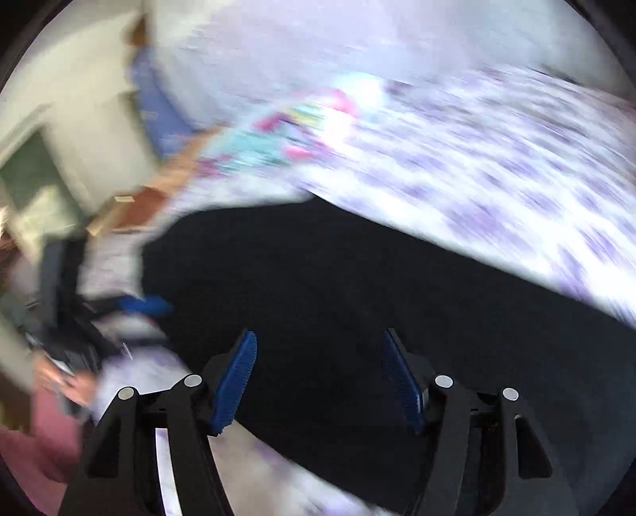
The difference in camera distance, point (334, 305) minus point (389, 351), is 8 cm.
The distance from the camera to point (286, 192) is 34 cm.
The Euclidean distance from point (254, 139) to point (286, 192) measures 22 cm.
Of the pair point (442, 163) and point (133, 249), the one farther out is point (133, 249).
Point (254, 139) appears at a camera distance of 45 cm.
The image puts point (161, 96) at a depth of 88 cm.
